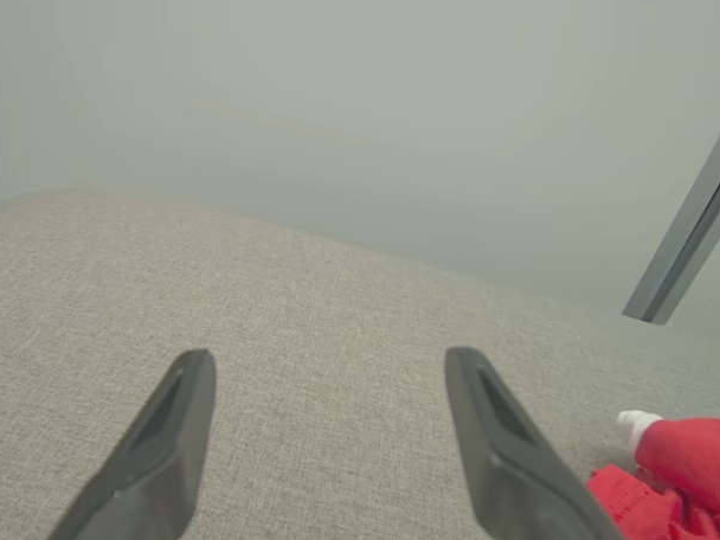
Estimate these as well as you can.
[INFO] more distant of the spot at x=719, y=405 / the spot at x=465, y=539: The spot at x=719, y=405
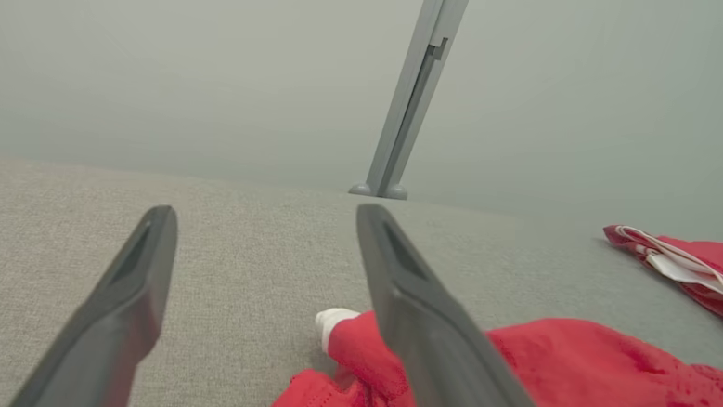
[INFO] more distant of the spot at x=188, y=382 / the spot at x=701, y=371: The spot at x=701, y=371
